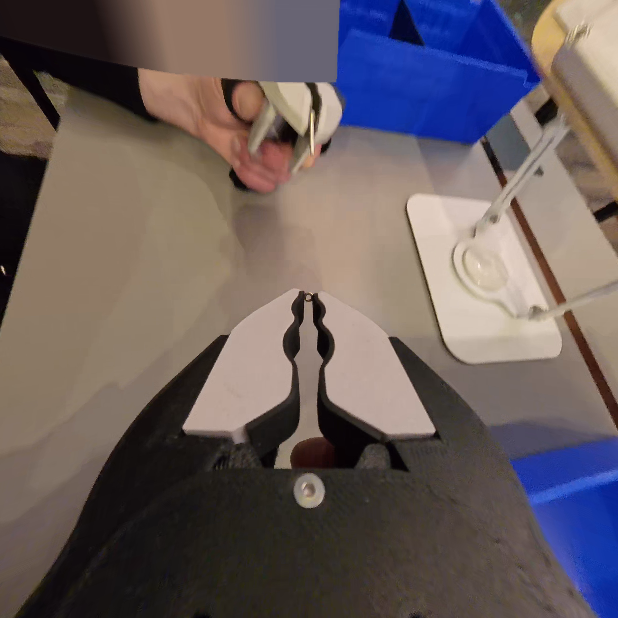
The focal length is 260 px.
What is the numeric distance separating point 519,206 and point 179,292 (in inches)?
19.48

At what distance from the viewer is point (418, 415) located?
6.9 centimetres

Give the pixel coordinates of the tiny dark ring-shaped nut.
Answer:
(309, 297)

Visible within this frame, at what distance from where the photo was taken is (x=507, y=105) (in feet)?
1.206

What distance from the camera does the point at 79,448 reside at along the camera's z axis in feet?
0.595

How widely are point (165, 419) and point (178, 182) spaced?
0.944 feet

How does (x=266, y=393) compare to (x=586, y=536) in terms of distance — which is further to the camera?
(x=586, y=536)

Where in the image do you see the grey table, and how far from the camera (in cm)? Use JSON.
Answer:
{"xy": [167, 267], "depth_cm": 24.2}

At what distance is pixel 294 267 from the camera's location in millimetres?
274

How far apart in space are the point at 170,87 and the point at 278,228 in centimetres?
16.6

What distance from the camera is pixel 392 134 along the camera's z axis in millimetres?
394

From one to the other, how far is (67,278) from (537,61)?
439 mm

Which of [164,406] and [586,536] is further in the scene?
[586,536]

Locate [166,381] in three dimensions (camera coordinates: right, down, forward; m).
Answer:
(-0.114, 0.059, 0.209)

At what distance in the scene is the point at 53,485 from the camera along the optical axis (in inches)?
6.76

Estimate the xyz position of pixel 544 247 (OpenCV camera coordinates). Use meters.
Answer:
(0.344, -0.089, 0.378)

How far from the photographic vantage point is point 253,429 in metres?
0.065

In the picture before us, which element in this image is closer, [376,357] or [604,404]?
[376,357]

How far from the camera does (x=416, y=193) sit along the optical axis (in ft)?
1.177
